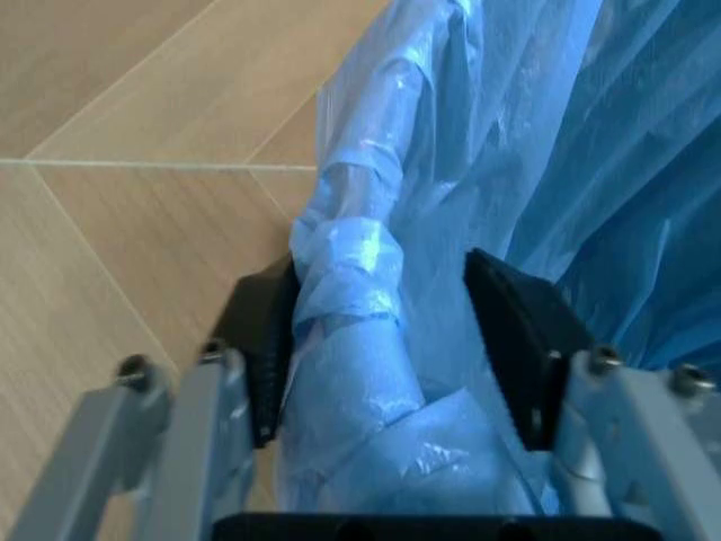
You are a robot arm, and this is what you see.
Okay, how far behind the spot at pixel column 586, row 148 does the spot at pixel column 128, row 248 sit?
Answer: Estimated 13.2 cm.
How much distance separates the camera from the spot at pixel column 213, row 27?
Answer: The spot at pixel column 213, row 27 sits about 39.8 cm away.
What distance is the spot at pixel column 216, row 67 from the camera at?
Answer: 38.7 cm, roughly.
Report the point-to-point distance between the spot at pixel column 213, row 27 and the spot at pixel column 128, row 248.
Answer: Close to 20.5 cm.
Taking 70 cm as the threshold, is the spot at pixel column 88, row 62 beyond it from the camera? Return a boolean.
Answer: false
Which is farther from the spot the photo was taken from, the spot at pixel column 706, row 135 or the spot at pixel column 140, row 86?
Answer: My answer is the spot at pixel column 140, row 86.
